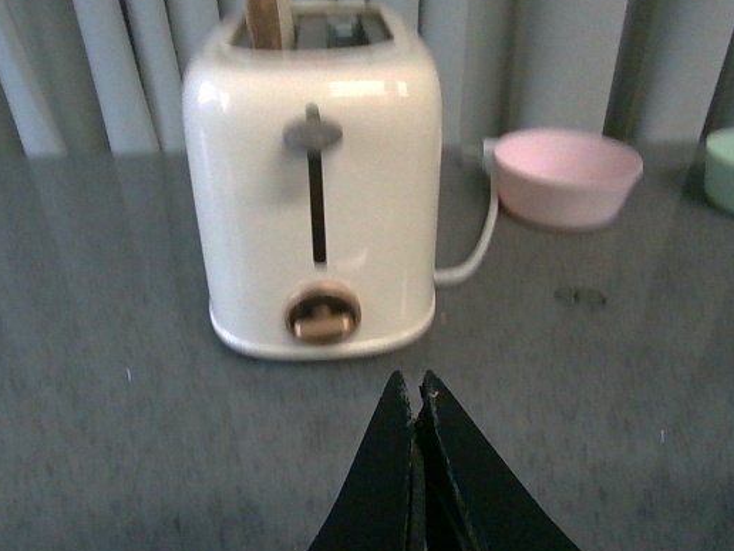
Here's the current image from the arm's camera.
- Give me the range from the camera to the spot at x=107, y=153. Use millimetres. Just the number.
= 604
- Give me the range from the camera to the spot at x=423, y=345. Use millimetres. Just the number.
= 336
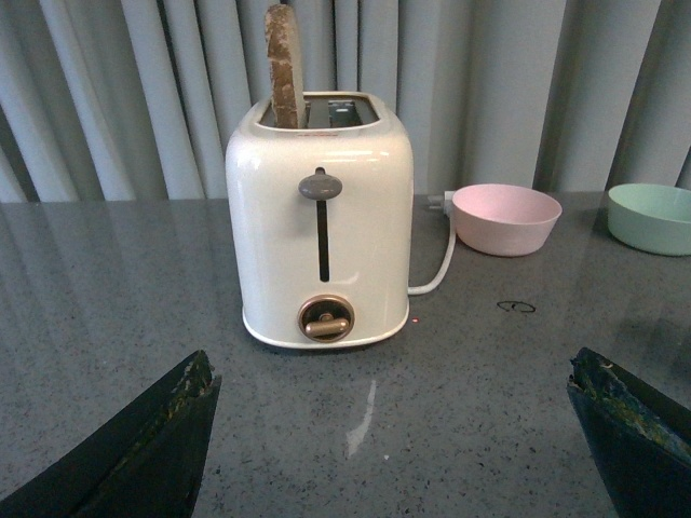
- Give me the range from the camera to the spot at x=186, y=473. Use millimetres. Just the number.
= 87
- Give me the range from the camera to the spot at x=260, y=25. Use millimetres. Just the number.
= 502
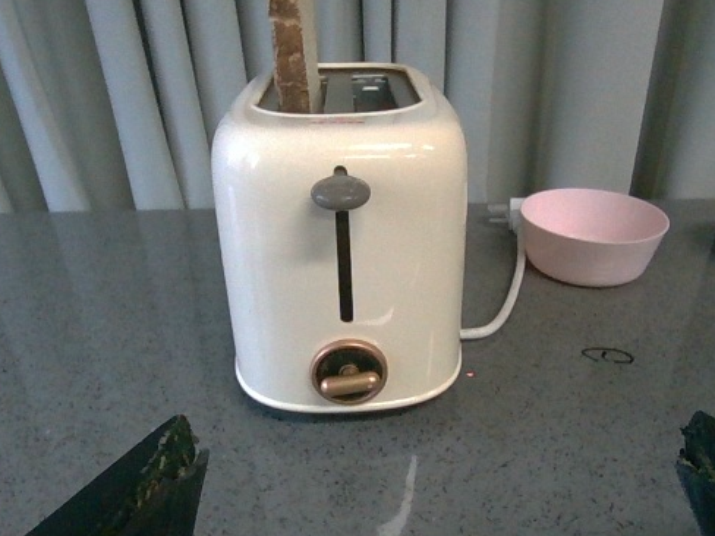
- Give me the range from the camera to the spot at x=199, y=385. Use millimetres. Just the number.
= 357
- Give me the range from the camera to the spot at x=15, y=321. Use millimetres. Just the number.
= 432
